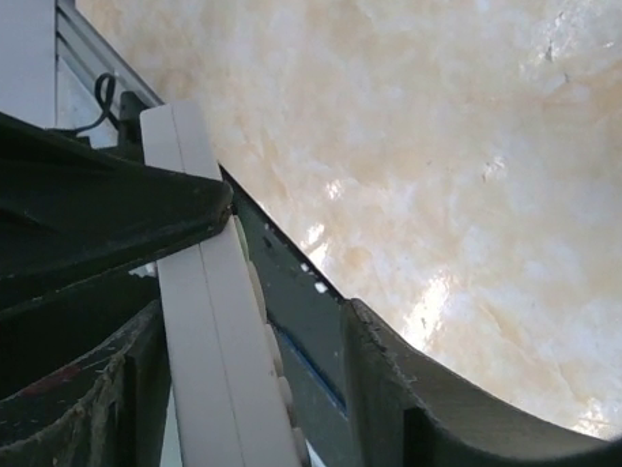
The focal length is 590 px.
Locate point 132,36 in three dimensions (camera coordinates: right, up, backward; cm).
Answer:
(-16.1, 17.7, -51.6)

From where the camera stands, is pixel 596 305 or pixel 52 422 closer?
pixel 52 422

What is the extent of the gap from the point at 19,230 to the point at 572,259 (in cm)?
20.5

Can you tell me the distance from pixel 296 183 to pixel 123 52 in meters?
0.274

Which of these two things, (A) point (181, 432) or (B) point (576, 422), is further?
(B) point (576, 422)

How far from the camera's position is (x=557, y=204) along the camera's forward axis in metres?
0.242

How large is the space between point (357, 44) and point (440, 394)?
251 mm

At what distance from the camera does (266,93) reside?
378mm

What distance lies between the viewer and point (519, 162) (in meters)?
0.251

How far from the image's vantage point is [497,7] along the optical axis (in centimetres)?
24.3

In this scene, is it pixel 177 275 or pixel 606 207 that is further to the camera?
pixel 606 207

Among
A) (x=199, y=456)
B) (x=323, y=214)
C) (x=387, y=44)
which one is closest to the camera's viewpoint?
(x=199, y=456)

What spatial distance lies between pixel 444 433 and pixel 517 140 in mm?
201

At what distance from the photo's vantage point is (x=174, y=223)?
0.128 meters

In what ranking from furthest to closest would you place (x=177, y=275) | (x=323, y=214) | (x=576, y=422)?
(x=323, y=214)
(x=576, y=422)
(x=177, y=275)

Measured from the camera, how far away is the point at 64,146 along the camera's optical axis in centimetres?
14.0

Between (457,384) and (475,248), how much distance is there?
0.628 ft

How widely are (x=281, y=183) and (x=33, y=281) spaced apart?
275 mm

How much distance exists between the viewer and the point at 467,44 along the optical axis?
0.257 meters

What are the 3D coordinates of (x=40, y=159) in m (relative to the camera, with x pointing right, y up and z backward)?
(-0.068, 0.018, -0.143)

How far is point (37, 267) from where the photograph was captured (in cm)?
11.7

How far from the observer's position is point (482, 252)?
0.901 ft

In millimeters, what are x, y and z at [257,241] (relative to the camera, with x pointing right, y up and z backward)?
(-39, -6, -419)
